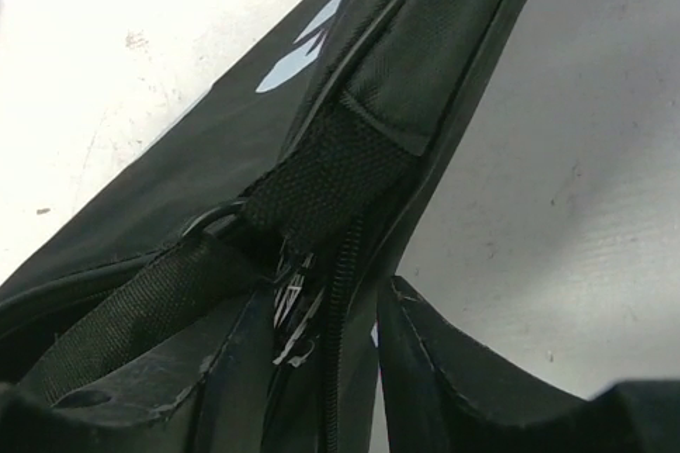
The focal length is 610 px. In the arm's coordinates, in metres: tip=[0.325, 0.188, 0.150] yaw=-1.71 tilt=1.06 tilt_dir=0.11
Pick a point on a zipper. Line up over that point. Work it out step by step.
Zipper: pixel (342, 284)
Going straight down, the gripper lands at: (322, 287)
Offset right in the image ≈ 0.010 m
Offset up in the image ≈ 0.000 m
Image right, in the arm's axes = (cos(yaw), sin(yaw)) = (cos(-1.71), sin(-1.71)) = (-0.139, -0.990)
Image up, in the arm's axes = (-sin(yaw), cos(yaw)) = (0.990, -0.139)
Move = offset right × image right + offset up × image up = 0.010 × (-0.139, -0.990) + 0.000 × (0.990, -0.139) = (-0.001, -0.010) m
Goal = tip + move = (0.325, 0.188) + (-0.001, -0.010) = (0.324, 0.178) m
Length of the move = √((-0.001)² + (-0.010)²) = 0.010 m
Already lined up (within 0.02 m)? 0.010 < 0.02, so yes
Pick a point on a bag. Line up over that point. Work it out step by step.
Bag: pixel (329, 163)
Going straight down, the gripper lands at: (322, 287)
Offset right in the image ≈ 0.016 m
Offset up in the image ≈ 0.023 m
Image right, in the arm's axes = (cos(yaw), sin(yaw)) = (cos(-1.71), sin(-1.71)) = (-0.139, -0.990)
Image up, in the arm's axes = (-sin(yaw), cos(yaw)) = (0.990, -0.139)
Move = offset right × image right + offset up × image up = 0.016 × (-0.139, -0.990) + 0.023 × (0.990, -0.139) = (0.021, -0.019) m
Goal = tip + move = (0.325, 0.188) + (0.021, -0.019) = (0.346, 0.169) m
Length of the move = √(0.021² + (-0.019)²) = 0.028 m
Already lined up (within 0.02 m)? 0.028 ≥ 0.02, so no
